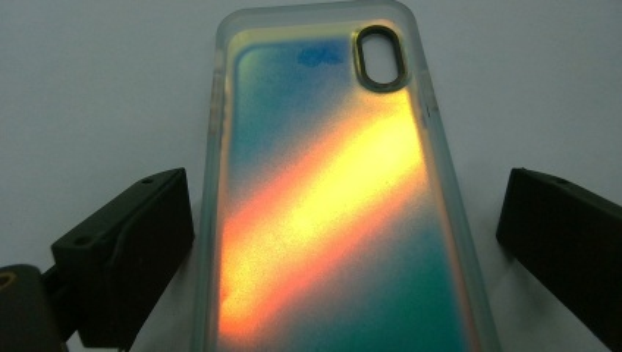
i need the depth for the spot at pixel (291, 188)
Answer in centimetres. Answer in JSON.
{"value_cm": 10.2}
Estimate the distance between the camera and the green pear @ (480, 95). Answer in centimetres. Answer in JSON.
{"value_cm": null}
Point to the case. Answer in JSON.
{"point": [330, 204]}
